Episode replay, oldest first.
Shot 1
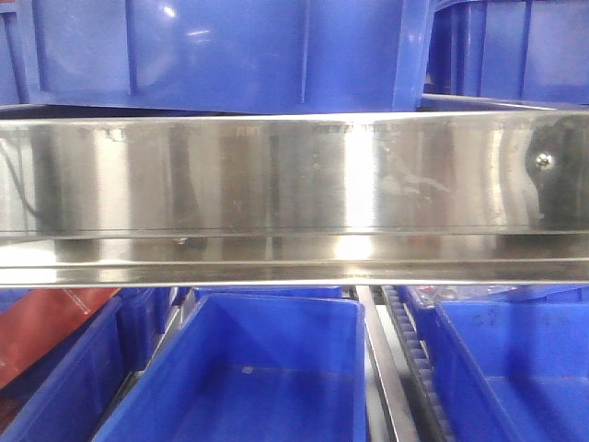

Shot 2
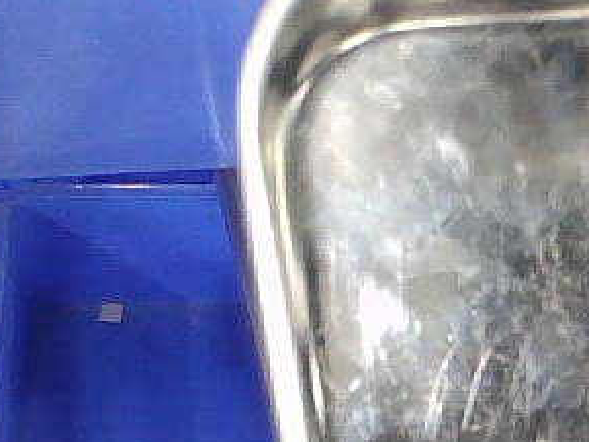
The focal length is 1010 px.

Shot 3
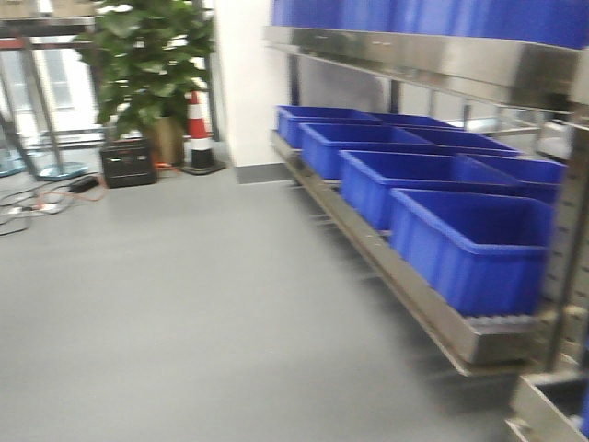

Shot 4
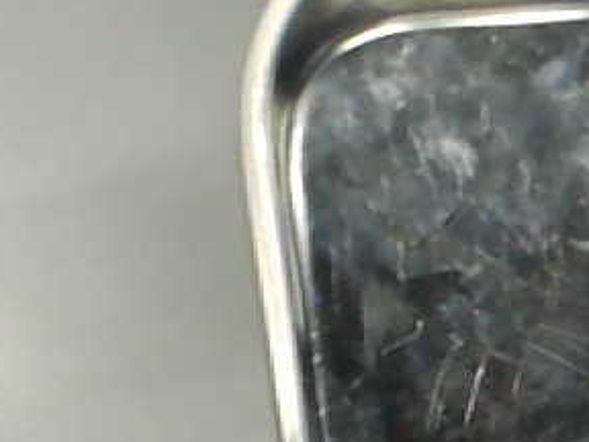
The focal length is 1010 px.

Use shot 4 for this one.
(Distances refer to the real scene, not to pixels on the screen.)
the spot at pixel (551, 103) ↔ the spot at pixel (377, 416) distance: 0.054 metres.
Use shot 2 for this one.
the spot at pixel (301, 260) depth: 0.141 metres.
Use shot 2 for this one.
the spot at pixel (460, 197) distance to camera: 0.151 metres.
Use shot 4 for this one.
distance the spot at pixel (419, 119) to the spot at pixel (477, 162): 0.011 metres.
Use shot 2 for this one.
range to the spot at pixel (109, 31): 0.306 metres.
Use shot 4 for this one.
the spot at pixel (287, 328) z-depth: 0.122 metres.
